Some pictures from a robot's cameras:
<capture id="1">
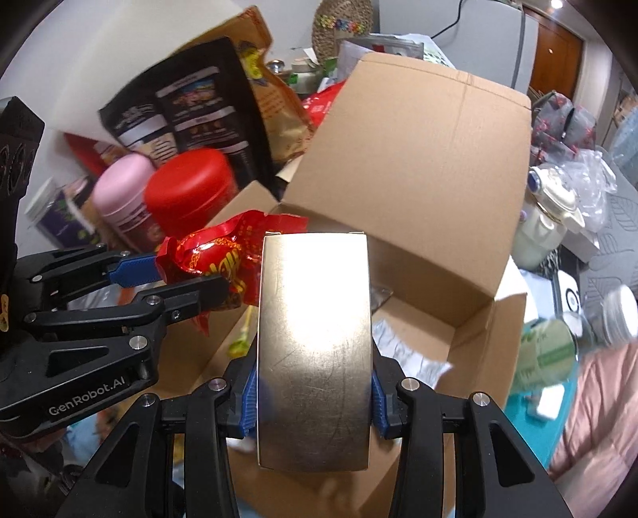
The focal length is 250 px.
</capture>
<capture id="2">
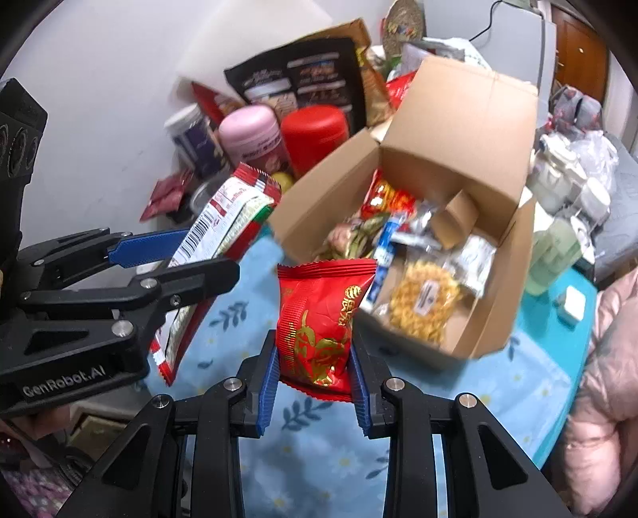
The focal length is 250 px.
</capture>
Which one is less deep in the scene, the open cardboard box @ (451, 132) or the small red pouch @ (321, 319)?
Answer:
the small red pouch
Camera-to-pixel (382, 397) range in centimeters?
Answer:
7.2 cm
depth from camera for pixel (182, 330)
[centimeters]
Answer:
11.6 cm
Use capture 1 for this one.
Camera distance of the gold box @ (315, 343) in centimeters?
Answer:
9.0 cm
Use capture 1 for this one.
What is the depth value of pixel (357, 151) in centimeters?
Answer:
22.2 cm
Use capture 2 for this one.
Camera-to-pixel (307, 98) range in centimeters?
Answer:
34.7 cm
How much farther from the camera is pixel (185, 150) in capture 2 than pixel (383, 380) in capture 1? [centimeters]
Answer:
21.6 cm
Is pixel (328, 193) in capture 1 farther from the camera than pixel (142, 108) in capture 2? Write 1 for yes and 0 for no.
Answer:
0
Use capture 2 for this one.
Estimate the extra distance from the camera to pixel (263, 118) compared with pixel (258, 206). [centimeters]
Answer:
23.7 cm
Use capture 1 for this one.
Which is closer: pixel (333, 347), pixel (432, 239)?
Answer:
pixel (333, 347)
